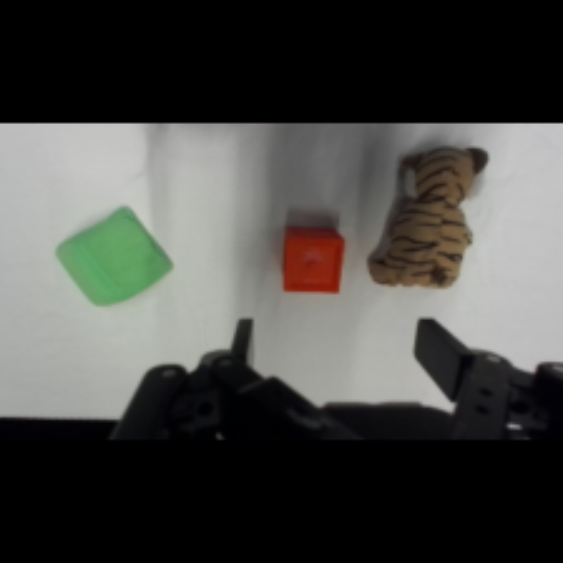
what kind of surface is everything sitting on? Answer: a white, cloth-like surface
What is the true 3D distance from the green block at (114, 257) to the red cube at (312, 257)? Use inches. Tell me briefly. Answer: It's about 8.0 inches.
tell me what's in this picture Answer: a black gripper is over a white surface with a soft-looking green item, a red cube and a striped tiger plush toy.
Could you tell me the width of the green block at (114, 257)? Use inches. Tell me briefly. Answer: Just about 3.7 inches.
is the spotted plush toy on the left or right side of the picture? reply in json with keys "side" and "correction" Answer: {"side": "right", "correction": "the plush toy is striped, not spotted"}
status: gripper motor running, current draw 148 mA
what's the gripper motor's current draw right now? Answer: 148 mA
